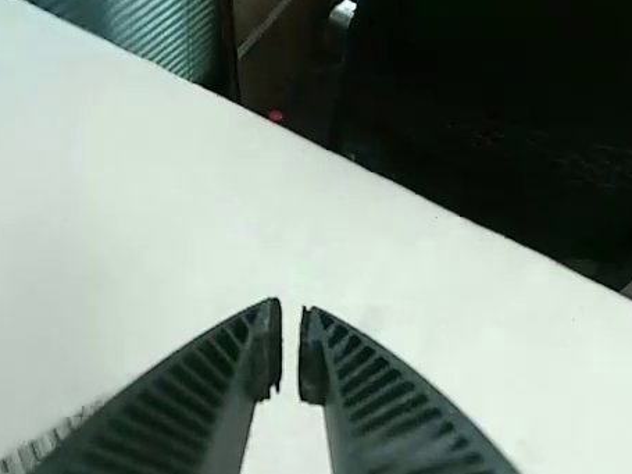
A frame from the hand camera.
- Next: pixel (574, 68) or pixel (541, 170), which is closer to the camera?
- pixel (574, 68)
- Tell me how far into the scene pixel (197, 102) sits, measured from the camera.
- about 47.8 cm
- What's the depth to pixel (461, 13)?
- about 54.6 cm
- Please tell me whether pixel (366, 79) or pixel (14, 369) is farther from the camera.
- pixel (366, 79)
